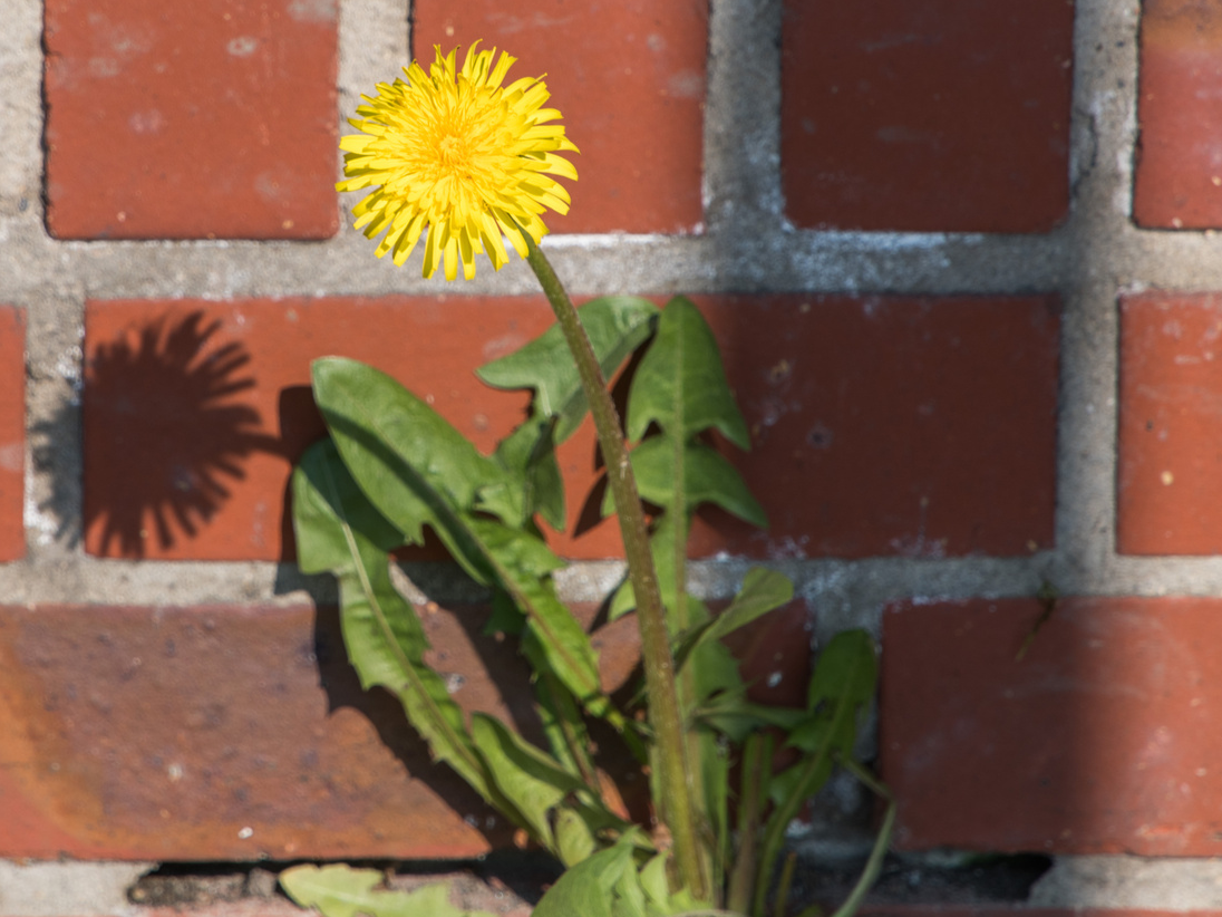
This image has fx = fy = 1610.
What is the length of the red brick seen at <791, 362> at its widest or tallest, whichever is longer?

Roughly 23.0 cm.

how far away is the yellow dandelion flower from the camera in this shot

It's roughly 29.9 cm from the lens.

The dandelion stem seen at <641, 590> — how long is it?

Best guess, 14.4 cm.

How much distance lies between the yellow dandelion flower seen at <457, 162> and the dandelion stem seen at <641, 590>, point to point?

9.7 cm or so.

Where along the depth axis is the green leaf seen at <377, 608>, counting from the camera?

About 38.1 cm.

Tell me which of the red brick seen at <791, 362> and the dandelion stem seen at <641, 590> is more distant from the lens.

The more distant is the red brick.

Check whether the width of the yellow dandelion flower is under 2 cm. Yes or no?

no

